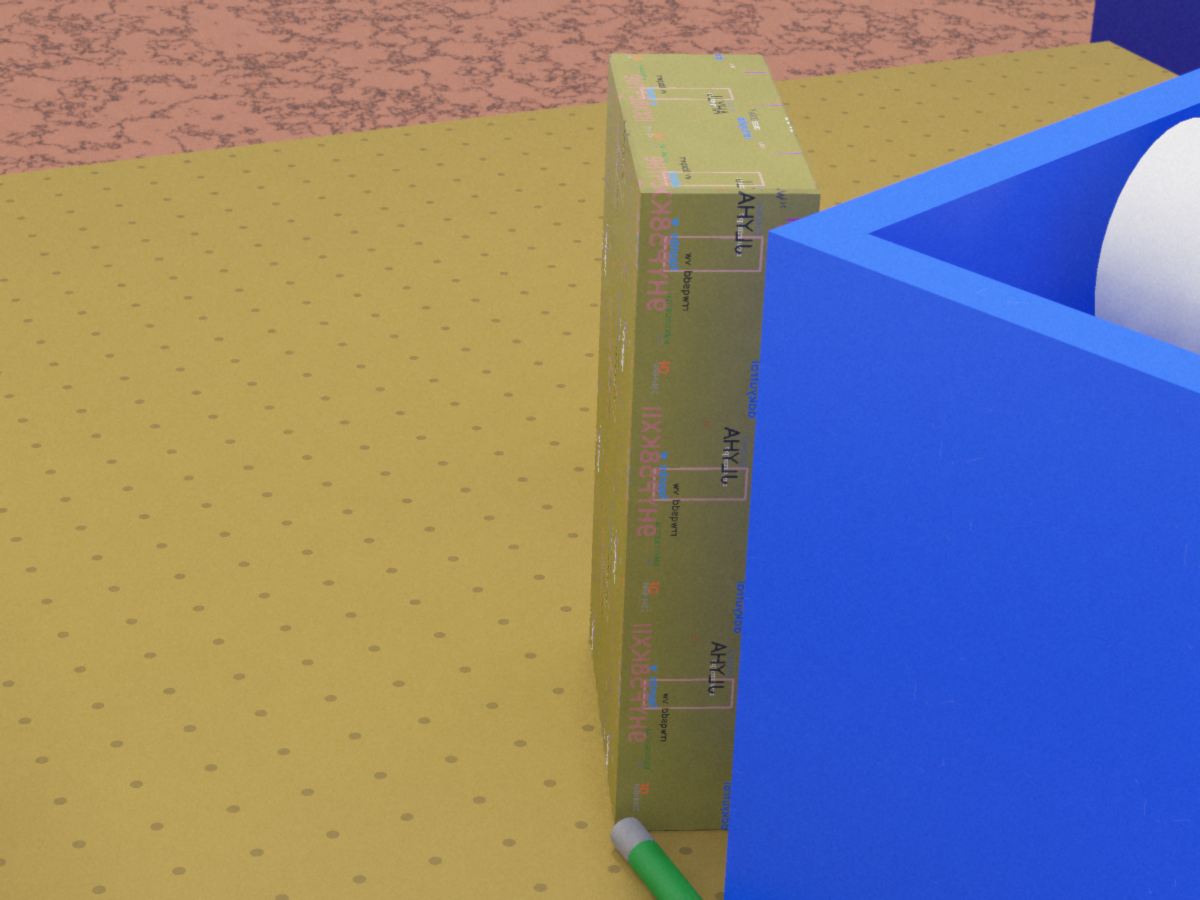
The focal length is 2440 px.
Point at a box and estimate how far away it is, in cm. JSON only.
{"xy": [681, 415], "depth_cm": 53.6}
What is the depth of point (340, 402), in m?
0.792
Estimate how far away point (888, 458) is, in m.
0.473
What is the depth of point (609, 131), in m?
0.592
